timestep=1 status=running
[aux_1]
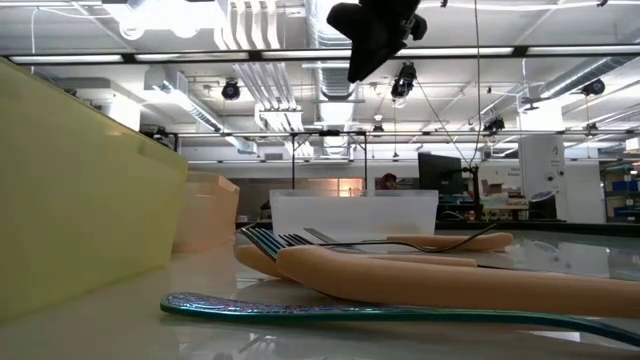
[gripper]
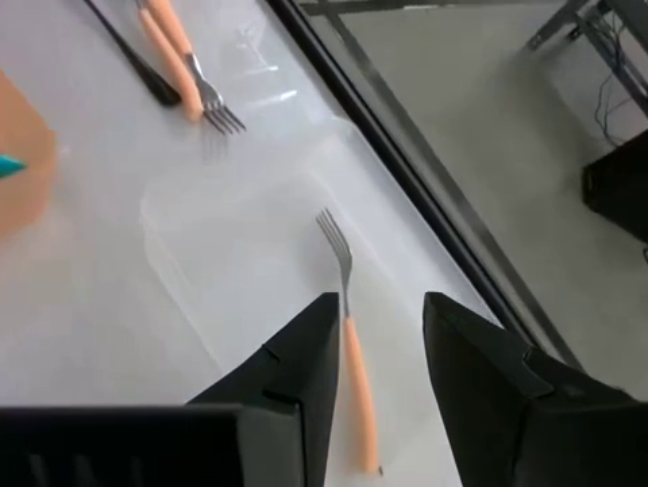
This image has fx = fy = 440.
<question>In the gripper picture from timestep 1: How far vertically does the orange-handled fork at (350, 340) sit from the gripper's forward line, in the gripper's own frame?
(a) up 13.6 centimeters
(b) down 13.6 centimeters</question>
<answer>(b)</answer>
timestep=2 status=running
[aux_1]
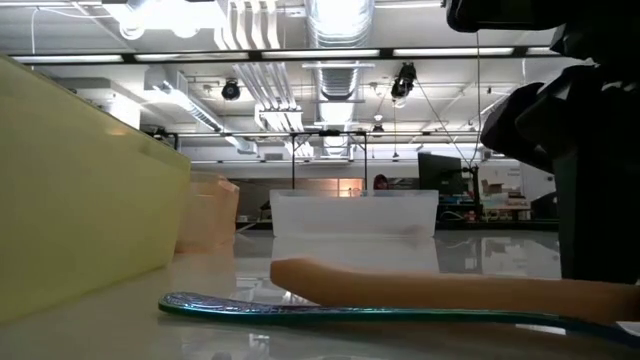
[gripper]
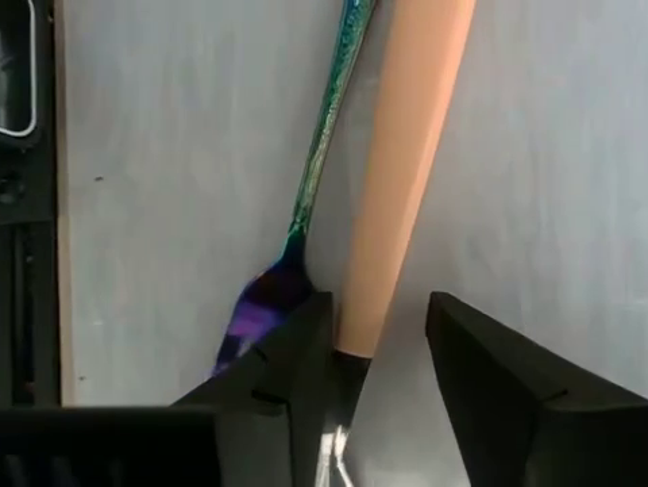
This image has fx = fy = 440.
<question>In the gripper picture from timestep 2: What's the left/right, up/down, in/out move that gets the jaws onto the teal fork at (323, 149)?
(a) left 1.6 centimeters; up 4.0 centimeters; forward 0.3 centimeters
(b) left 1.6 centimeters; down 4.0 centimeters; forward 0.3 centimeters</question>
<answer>(a)</answer>
